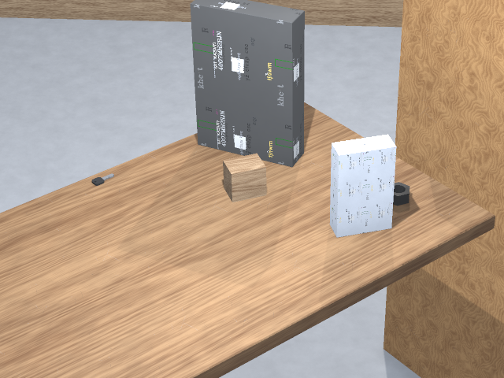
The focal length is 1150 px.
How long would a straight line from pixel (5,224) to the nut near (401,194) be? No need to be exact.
approximately 2 feet

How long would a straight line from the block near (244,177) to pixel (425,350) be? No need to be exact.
approximately 3 feet

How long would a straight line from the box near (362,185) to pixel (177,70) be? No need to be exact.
approximately 8 feet

